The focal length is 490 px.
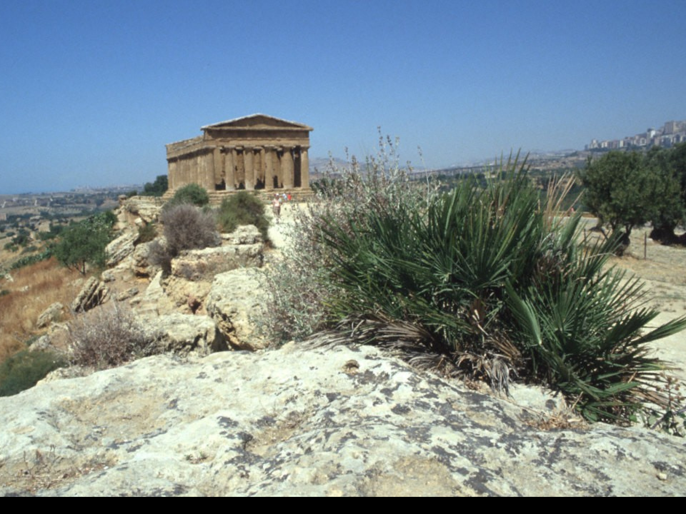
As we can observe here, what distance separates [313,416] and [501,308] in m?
1.47

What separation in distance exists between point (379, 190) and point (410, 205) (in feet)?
1.24

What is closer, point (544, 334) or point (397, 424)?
point (397, 424)

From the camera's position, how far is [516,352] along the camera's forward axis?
9.75 ft

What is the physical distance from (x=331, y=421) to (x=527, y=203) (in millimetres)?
1962

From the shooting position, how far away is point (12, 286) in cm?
2053

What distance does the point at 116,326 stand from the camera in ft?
16.0

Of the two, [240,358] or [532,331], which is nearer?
[532,331]

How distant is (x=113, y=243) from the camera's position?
17748mm

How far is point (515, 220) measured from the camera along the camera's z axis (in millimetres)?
3246

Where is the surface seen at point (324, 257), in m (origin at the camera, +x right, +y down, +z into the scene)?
(-0.16, 0.00, 4.36)

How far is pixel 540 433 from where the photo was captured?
7.33ft

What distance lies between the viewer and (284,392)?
8.91 feet

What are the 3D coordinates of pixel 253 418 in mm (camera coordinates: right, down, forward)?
(-446, 799, 2440)

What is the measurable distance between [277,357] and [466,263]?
1.38 metres

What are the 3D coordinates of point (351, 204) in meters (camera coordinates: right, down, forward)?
(0.08, -0.48, 4.51)

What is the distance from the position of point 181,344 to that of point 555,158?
12.0 metres

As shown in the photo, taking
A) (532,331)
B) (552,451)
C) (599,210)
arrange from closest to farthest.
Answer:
(552,451) → (532,331) → (599,210)

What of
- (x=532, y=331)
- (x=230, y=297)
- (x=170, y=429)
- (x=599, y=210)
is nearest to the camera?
(x=170, y=429)

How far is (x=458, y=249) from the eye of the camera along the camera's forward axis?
3259mm

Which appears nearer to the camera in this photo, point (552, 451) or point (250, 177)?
point (552, 451)

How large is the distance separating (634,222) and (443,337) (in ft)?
80.0

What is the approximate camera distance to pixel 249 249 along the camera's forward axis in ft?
33.2
